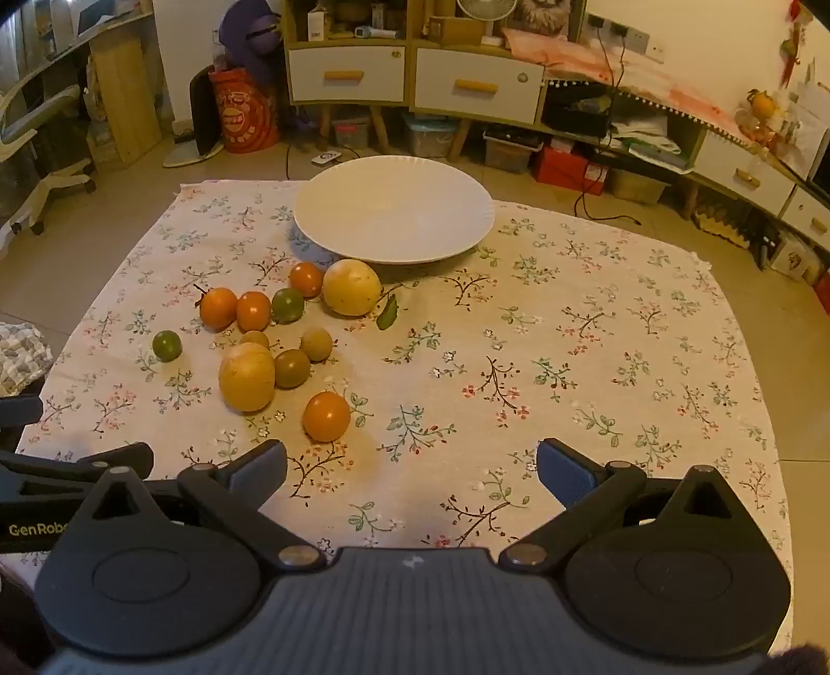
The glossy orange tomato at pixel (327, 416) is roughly 3.2 cm across.
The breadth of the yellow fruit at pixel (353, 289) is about 5.0 cm.
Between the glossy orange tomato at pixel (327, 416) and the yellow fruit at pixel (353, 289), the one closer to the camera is the glossy orange tomato.
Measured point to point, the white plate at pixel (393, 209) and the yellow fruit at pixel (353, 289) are 16.3 cm apart.
